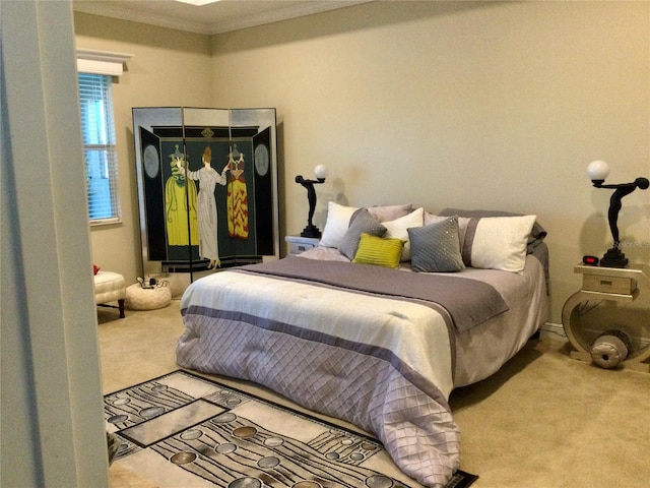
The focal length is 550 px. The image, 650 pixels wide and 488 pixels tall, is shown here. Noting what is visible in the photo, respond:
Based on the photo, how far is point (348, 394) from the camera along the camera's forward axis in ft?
9.20

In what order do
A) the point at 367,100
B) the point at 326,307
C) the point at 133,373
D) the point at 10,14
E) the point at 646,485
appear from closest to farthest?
the point at 10,14, the point at 646,485, the point at 326,307, the point at 133,373, the point at 367,100

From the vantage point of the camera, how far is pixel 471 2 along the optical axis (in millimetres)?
4219

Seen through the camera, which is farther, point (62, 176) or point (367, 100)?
point (367, 100)

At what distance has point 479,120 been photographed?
14.1 feet

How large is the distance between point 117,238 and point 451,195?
3194 mm

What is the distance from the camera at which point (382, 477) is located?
2.37 meters

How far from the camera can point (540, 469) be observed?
2426mm

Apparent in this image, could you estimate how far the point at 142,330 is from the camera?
4.51 m

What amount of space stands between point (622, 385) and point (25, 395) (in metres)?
3.49

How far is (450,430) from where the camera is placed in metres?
2.47

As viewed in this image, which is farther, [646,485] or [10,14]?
[646,485]

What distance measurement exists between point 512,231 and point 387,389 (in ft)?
5.38

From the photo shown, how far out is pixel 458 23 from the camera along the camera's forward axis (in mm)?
4312

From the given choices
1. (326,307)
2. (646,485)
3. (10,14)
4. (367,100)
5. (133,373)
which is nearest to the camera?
(10,14)

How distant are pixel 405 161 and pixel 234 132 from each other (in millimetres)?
1763

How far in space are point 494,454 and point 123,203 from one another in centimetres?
420

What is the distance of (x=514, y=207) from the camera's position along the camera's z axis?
4.21 meters

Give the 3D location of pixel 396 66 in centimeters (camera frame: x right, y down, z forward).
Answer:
(61, -150, 470)

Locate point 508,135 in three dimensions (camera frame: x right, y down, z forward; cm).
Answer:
(138, -82, 419)

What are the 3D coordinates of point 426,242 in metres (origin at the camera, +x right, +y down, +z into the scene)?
(0.68, -0.01, 3.71)

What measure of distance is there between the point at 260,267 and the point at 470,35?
94.8 inches

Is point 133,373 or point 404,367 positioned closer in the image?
point 404,367
